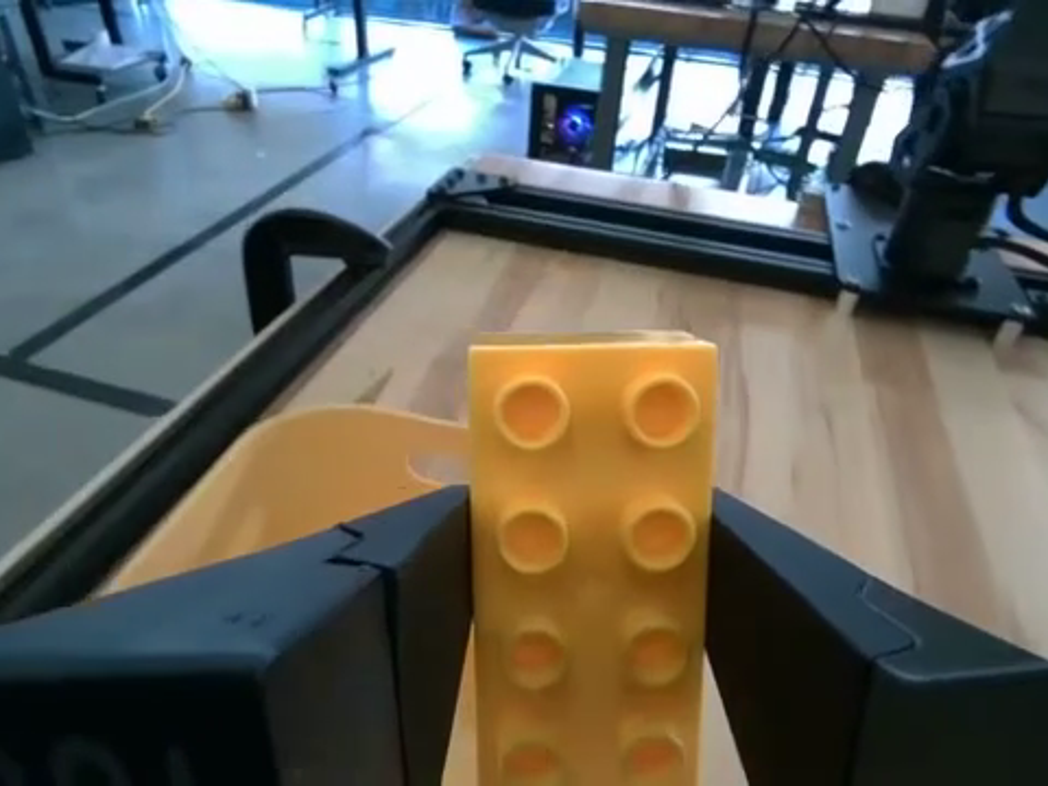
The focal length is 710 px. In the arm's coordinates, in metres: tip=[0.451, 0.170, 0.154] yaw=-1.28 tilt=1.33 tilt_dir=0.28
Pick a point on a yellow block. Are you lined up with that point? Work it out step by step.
Yellow block: pixel (592, 544)
Where the gripper would land if it went straight down: (583, 522)
Error right in the picture ≈ 0.000 m
Error up in the picture ≈ -0.015 m
Picture right, in the arm's axes = (cos(yaw), sin(yaw)) = (cos(-1.28), sin(-1.28)) = (0.287, -0.958)
Picture up, in the arm's axes = (-sin(yaw), cos(yaw)) = (0.958, 0.287)
Move = error right × picture right + error up × picture up = 0.000 × (0.287, -0.958) + (-0.015) × (0.958, 0.287) = (-0.014, -0.004) m
Goal = tip + move = (0.451, 0.170) + (-0.014, -0.004) = (0.437, 0.166) m
Length of the move = √((-0.014)² + (-0.004)²) = 0.015 m
Lined up (within 0.02 m)? 0.015 < 0.02, so yes
